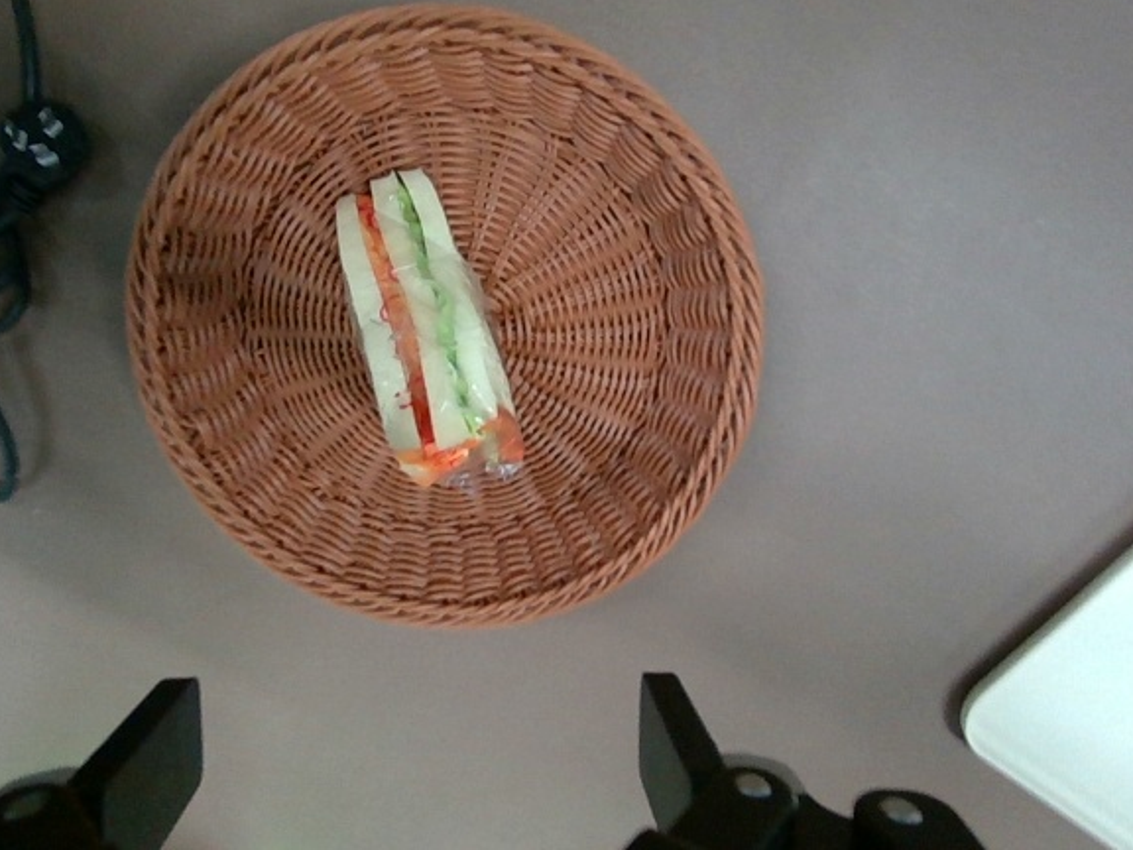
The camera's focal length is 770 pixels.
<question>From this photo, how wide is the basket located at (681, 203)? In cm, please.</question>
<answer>29.1 centimetres</answer>
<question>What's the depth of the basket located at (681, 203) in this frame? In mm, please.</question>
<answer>342 millimetres</answer>
